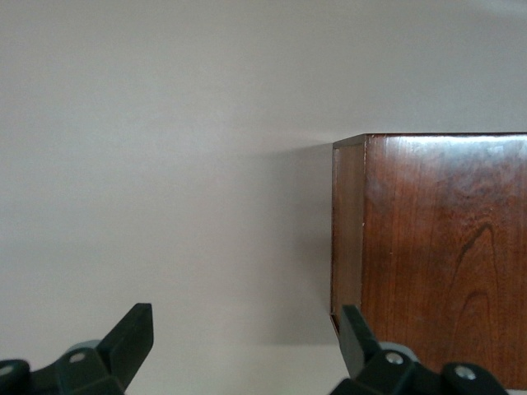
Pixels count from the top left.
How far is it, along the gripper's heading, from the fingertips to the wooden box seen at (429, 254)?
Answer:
24cm
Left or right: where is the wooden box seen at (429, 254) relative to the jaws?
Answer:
Right
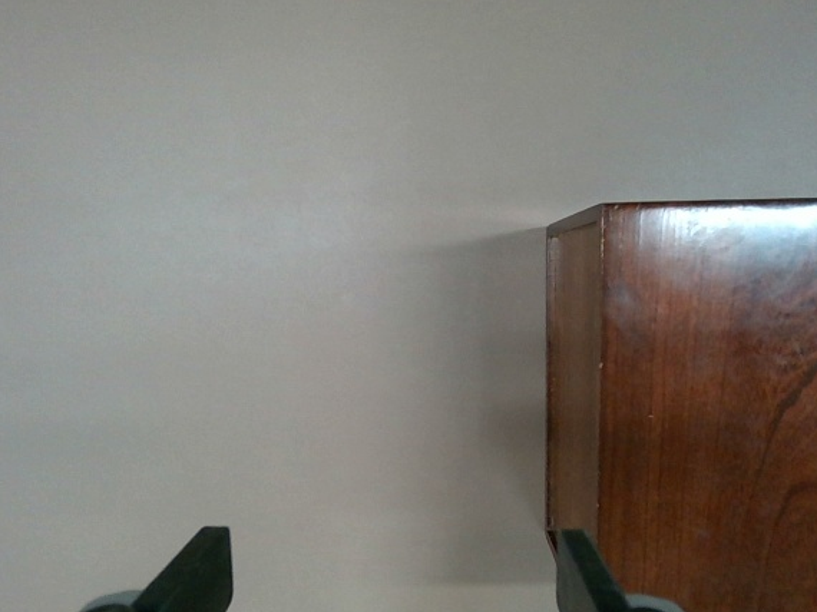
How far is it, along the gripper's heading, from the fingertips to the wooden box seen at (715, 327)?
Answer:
23cm
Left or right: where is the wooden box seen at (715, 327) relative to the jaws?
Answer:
Right
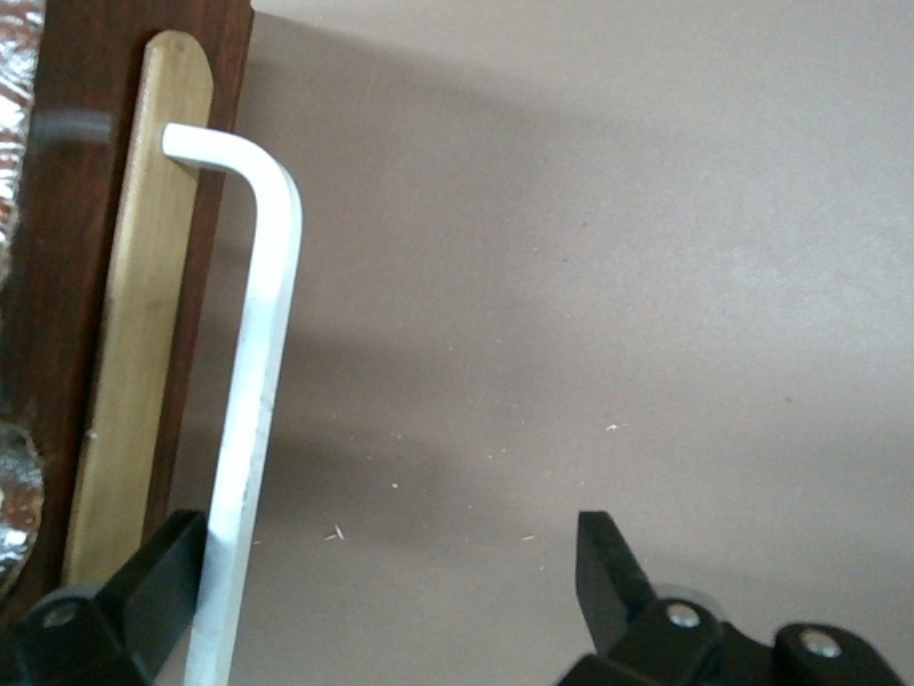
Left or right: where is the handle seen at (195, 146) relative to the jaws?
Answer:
Left
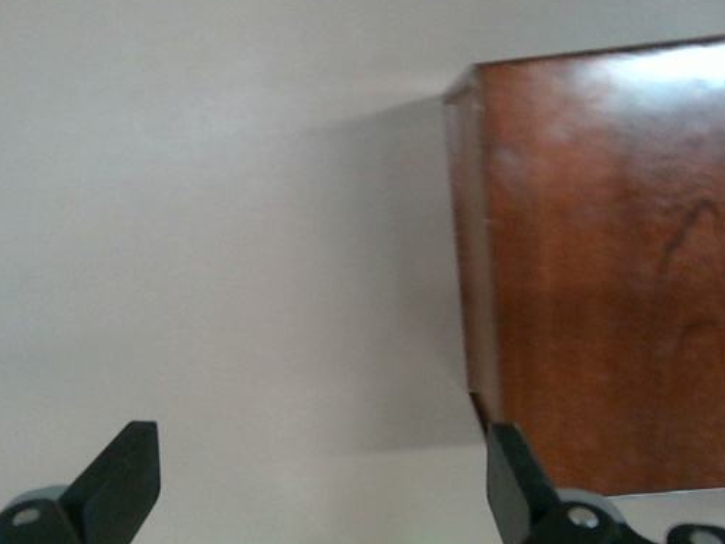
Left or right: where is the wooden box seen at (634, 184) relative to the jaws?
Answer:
Right
